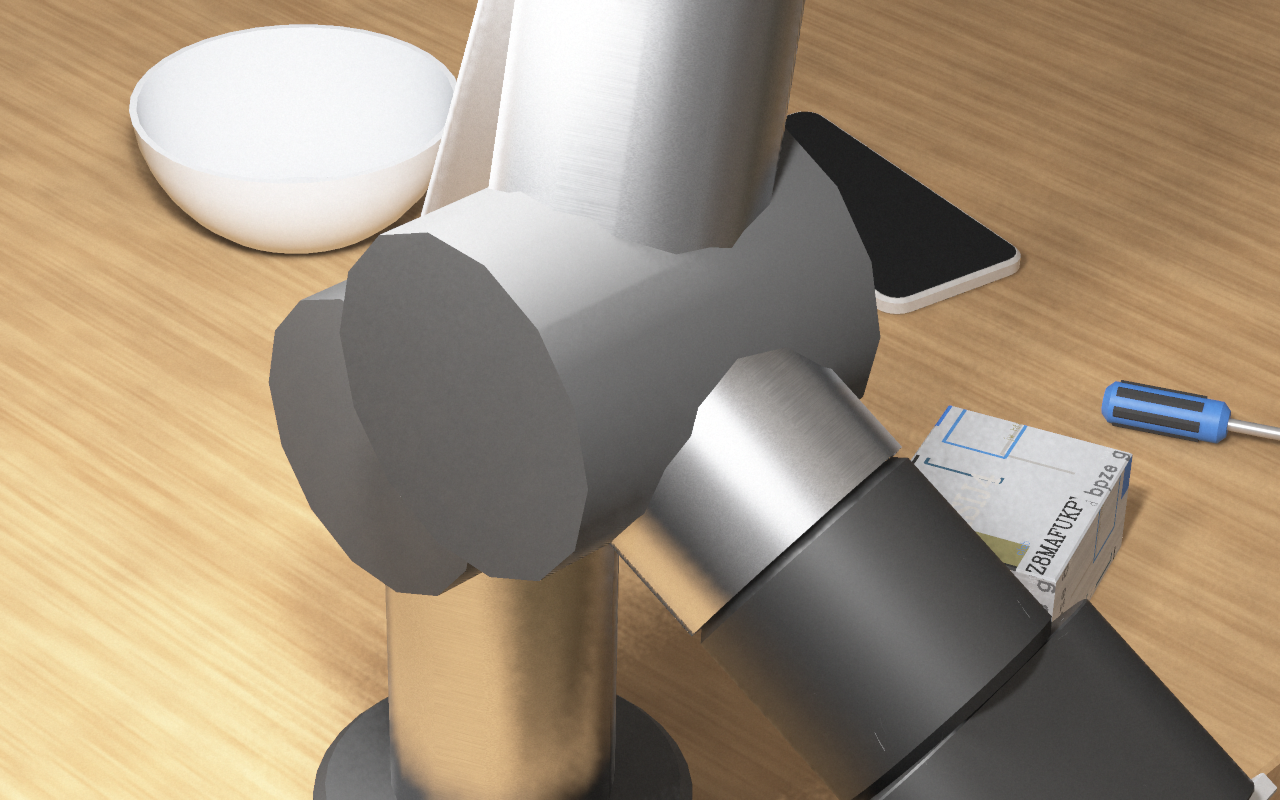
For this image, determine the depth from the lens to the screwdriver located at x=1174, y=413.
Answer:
1.26 meters
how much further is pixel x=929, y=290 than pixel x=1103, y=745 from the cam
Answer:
0.55 meters
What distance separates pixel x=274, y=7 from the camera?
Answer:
1.56 meters
